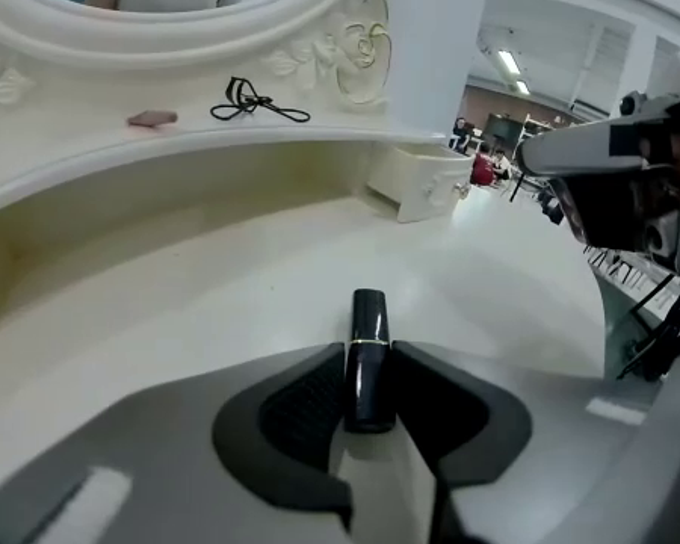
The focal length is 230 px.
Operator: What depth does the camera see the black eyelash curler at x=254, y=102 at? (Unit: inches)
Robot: Close to 6.8 in.
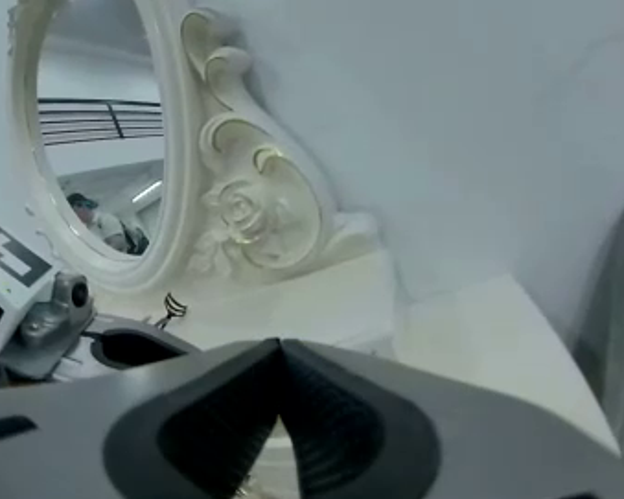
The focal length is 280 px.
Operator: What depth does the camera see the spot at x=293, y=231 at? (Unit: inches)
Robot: Close to 11.8 in.
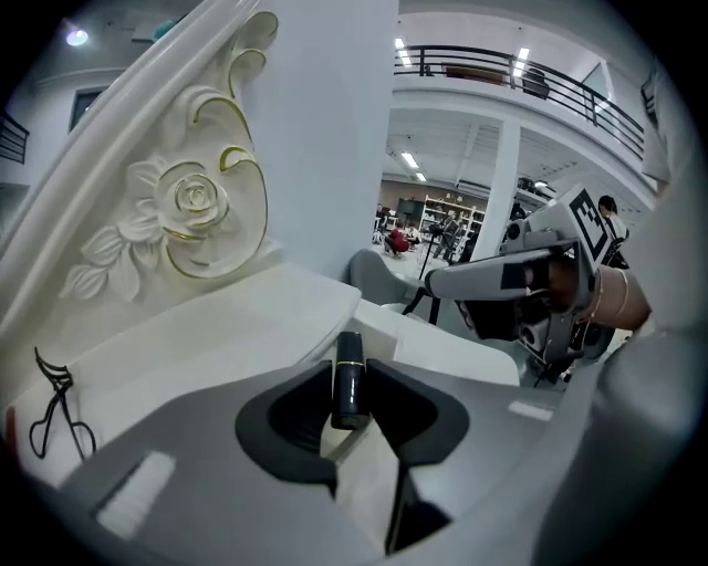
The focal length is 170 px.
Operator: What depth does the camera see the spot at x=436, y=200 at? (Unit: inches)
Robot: Close to 156.2 in.
